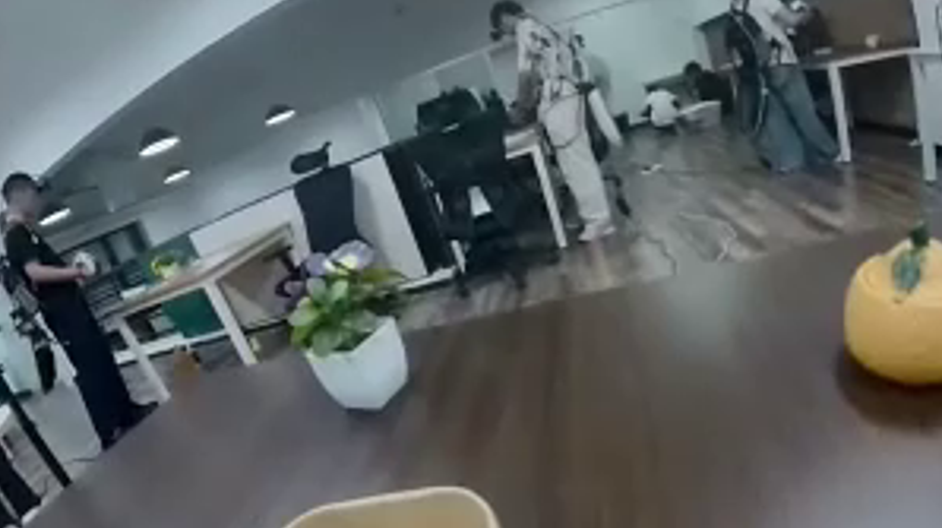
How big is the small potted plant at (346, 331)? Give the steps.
Real size: about 14.2 cm
Endpoints: (340, 254), (353, 408)
Apparent size = sqrt((353 - 340)^2 + (408 - 254)^2) = 155 px
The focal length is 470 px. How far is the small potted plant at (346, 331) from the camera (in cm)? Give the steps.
Distance from the camera = focal length * real size / apparent size = 470 * 14.2 / 155 = 43.1 cm
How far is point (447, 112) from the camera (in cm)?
231.9
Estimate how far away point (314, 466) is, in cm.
38.7
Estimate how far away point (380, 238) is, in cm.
313.3
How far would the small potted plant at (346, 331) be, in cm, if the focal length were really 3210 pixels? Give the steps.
Distance from the camera = focal length * real size / apparent size = 3210 * 14.2 / 155 = 294.1 cm
